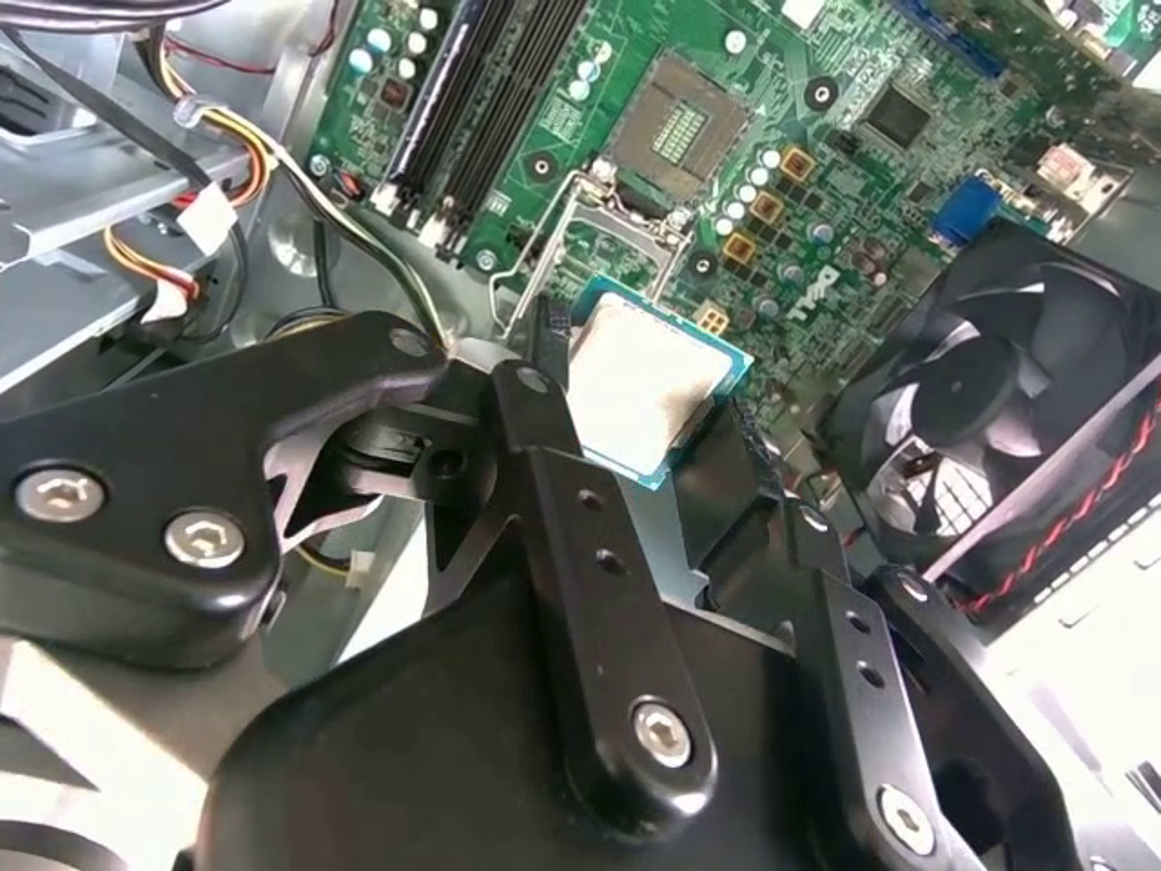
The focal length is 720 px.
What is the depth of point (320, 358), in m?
0.093
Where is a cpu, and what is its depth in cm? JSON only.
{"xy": [657, 381], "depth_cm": 14.9}
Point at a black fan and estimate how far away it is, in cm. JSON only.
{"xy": [1016, 401], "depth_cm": 19.4}
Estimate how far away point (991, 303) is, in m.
0.229
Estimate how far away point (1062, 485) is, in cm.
17.3
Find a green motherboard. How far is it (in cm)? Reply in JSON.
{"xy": [853, 202], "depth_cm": 28.1}
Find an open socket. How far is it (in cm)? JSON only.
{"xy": [684, 122], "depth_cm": 26.6}
